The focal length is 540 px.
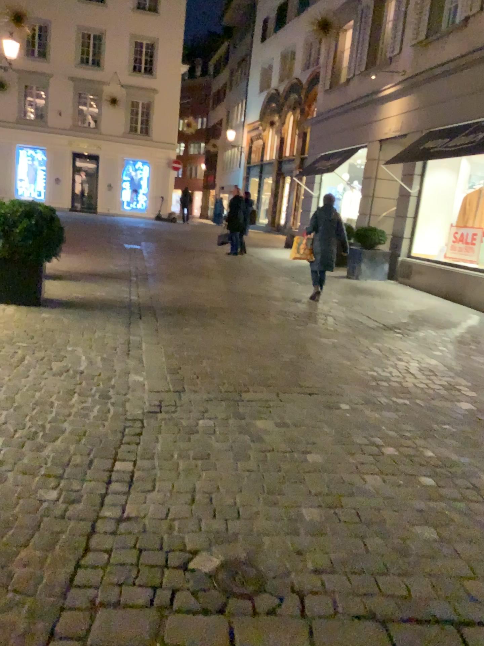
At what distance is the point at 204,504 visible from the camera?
2291 mm

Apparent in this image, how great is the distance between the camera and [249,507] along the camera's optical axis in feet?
7.54

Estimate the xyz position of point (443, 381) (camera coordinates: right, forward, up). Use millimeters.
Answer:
(1643, 4363, -528)

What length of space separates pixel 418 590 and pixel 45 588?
4.14 feet

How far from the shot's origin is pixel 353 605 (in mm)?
1787

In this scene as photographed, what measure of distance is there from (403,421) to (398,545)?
1.38 metres

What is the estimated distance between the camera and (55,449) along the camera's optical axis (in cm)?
259

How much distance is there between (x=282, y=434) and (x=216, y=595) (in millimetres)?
1344

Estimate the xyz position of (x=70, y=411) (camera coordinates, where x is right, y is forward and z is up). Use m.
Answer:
(-0.96, 3.04, -0.54)

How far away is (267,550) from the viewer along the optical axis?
2.03m

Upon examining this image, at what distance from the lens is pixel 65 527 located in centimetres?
204

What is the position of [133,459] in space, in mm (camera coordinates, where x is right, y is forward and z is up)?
(-523, 2615, -696)

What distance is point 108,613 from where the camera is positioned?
65.4 inches

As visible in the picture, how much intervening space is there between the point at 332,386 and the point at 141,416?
5.03 feet

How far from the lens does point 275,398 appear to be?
3.61m

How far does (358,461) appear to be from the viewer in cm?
280

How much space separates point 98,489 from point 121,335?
2501 mm

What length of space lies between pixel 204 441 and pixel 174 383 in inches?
34.8
